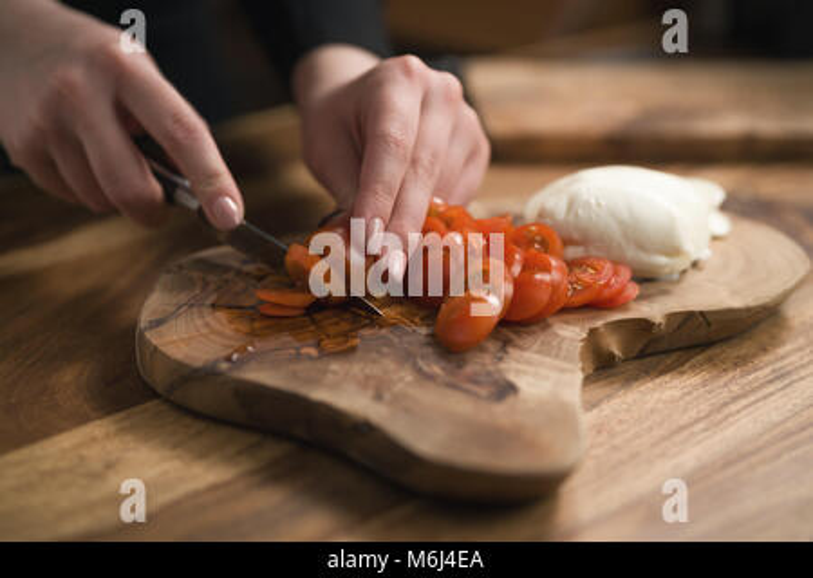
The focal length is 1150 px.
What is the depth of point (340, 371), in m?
0.477
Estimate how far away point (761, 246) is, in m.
0.587
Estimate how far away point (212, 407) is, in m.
0.481
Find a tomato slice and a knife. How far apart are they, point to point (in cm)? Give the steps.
Tomato slice: pixel (555, 280), depth ≈ 50.5 cm
Knife: pixel (239, 233), depth ≈ 55.0 cm
Offset in the image plane ≈ 14.8 cm
Depth offset = 55.0 − 50.5 = 4.5 cm
Total distance = √(offset in the image plane² + depth offset²) = √(14.8² + 4.5²) = 15.5 cm
